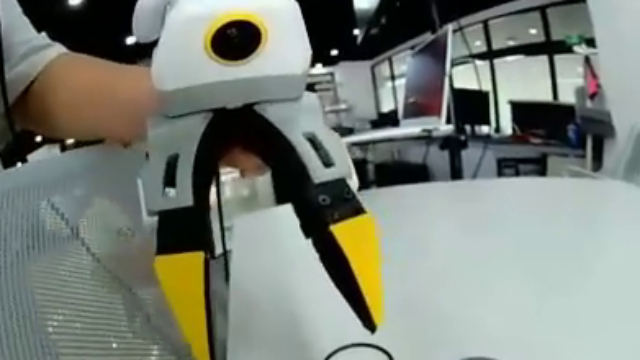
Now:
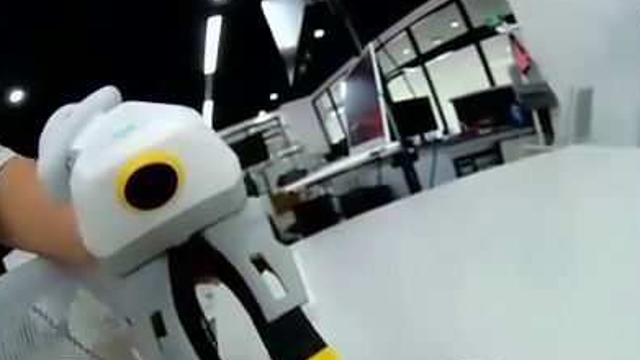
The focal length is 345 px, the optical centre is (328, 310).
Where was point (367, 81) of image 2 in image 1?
[435, 60]
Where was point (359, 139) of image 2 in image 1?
[411, 114]
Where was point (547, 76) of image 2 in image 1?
[611, 107]
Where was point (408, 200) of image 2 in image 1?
[450, 183]
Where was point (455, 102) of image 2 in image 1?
[514, 105]
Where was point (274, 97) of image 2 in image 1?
[334, 53]
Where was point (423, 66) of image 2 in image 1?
[491, 61]
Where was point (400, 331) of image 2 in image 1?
[421, 307]
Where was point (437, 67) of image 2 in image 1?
[505, 67]
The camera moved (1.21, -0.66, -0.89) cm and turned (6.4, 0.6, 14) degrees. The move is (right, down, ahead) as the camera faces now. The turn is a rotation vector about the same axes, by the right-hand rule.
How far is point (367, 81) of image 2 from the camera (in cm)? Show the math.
Match in image 1: (435, 60)
Lens distortion: too large to triangulate
Depth by eye ≈ 65.3 cm
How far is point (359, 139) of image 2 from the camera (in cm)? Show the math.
Match in image 1: (411, 114)
Lens distortion: too large to triangulate
Depth by eye ≈ 80.1 cm
